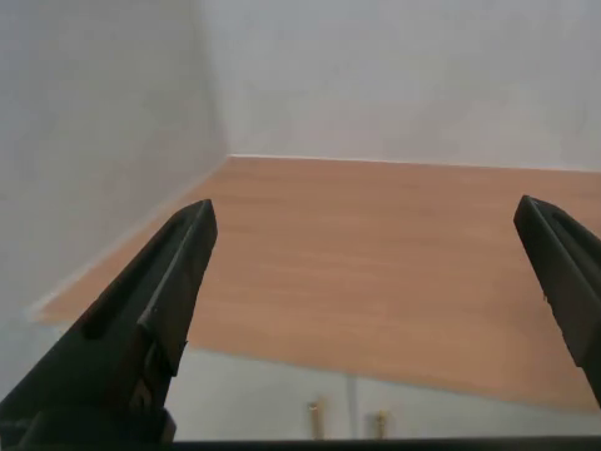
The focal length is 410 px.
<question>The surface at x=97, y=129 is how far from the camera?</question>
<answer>Approximately 0.67 m</answer>
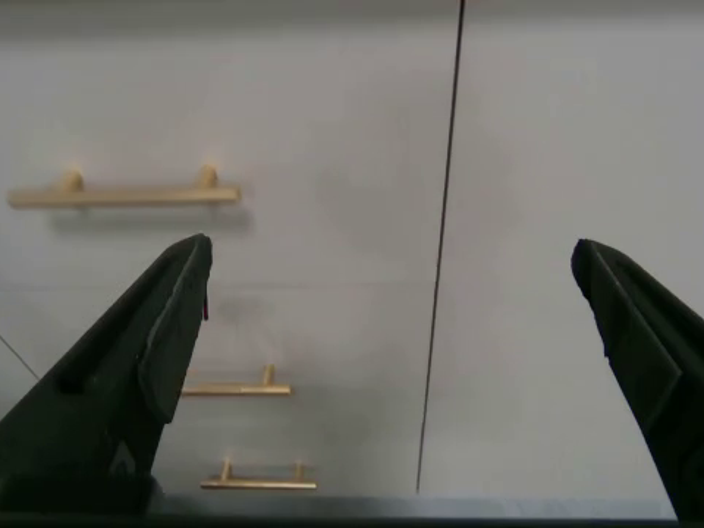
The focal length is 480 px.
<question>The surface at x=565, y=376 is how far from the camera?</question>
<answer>Approximately 0.47 m</answer>
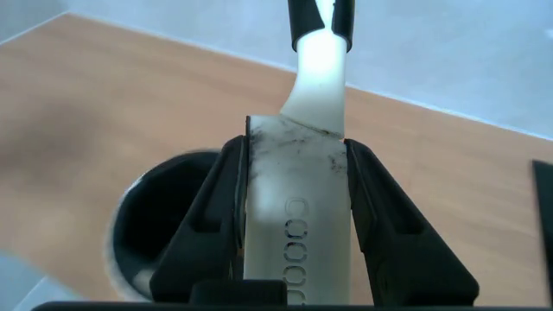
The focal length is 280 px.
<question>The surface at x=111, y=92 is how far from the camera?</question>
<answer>Approximately 0.70 m</answer>
